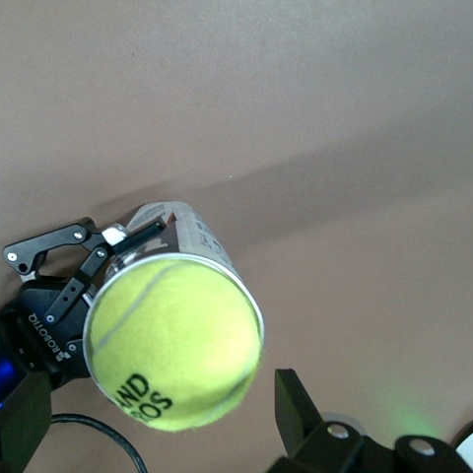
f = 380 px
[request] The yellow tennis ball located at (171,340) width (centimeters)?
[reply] 8.2 centimetres
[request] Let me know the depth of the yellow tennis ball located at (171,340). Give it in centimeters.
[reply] 16.3 centimetres
